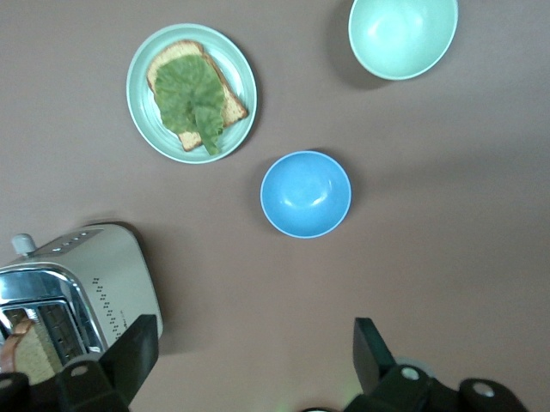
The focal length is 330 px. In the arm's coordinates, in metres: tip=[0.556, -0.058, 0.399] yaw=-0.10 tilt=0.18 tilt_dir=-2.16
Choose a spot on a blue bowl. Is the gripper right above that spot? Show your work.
Blue bowl: pixel (306, 188)
Spot straight below the gripper: (291, 188)
Offset right in the picture ≈ 0.023 m
Offset up in the picture ≈ -0.001 m
Picture right, in the arm's axes = (cos(yaw), sin(yaw)) = (cos(-0.10), sin(-0.10)) = (0.995, -0.100)
Picture up, in the arm's axes = (-sin(yaw), cos(yaw)) = (0.100, 0.995)
Move = offset right × picture right + offset up × picture up = 0.023 × (0.995, -0.100) + (-0.001) × (0.100, 0.995) = (0.023, -0.003) m
Goal = tip + move = (0.556, -0.058) + (0.023, -0.003) = (0.579, -0.061) m
Length of the move = √(0.023² + (-0.003)²) = 0.023 m
Lined up (within 0.02 m)? 0.023 ≥ 0.02, so no
